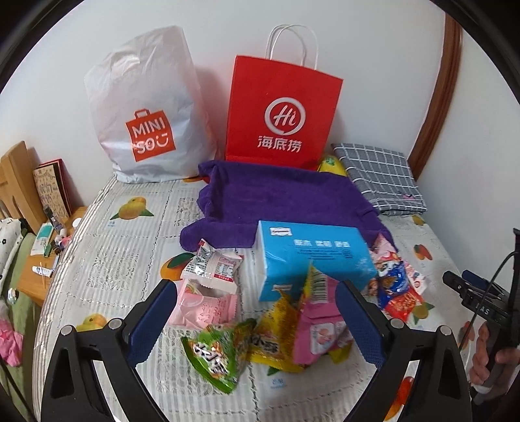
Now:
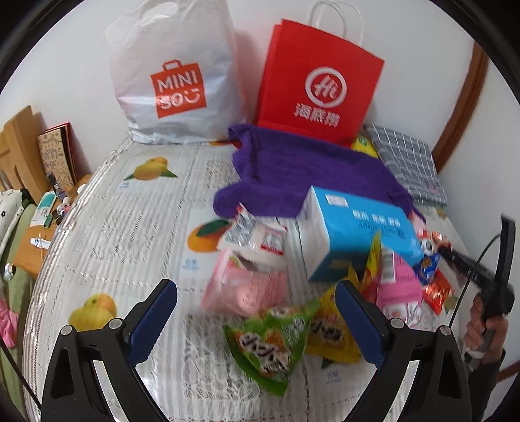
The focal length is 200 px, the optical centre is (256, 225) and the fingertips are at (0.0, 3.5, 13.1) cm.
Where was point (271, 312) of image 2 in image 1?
[213, 327]
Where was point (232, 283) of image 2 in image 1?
[189, 305]
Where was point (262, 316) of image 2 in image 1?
[209, 329]
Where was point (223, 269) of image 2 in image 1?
[181, 294]
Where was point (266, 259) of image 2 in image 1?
[220, 285]
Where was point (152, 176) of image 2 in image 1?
[133, 216]
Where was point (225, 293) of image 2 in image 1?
[184, 313]
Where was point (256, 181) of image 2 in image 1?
[215, 218]
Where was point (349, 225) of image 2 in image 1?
[289, 253]
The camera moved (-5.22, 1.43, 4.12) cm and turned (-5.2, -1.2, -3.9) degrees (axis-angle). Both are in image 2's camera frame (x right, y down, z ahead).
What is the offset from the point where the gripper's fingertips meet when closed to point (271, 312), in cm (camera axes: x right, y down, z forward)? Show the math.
In image 1: (213, 327)
Lens distortion: too large to triangulate
Estimated depth ≈ 13.1 cm
Right of the camera ≈ 1.0 cm
Down from the camera ≈ 6.1 cm
From the fingertips = (right, down, depth) − fingertips = (1.0, 6.1, 13.1) − (0.0, 3.5, 13.1) = (1.0, 2.6, 0.0) cm
Between the fingers? no
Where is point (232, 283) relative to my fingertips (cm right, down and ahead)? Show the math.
In image 1: (189, 305)
Lens distortion: too large to triangulate
Estimated depth ≈ 16.4 cm
Right of the camera = (x − centre x) × depth ÷ focal length = (232 − 256) × 16.4 ÷ 200 = -2.0 cm
Down from the camera = (y − centre y) × depth ÷ focal length = (283 − 225) × 16.4 ÷ 200 = 4.8 cm
From the fingertips = (right, down, depth) − fingertips = (-2.0, 4.8, 16.4) − (0.0, 3.5, 13.1) = (-2.0, 1.3, 3.3) cm
Between the fingers? no
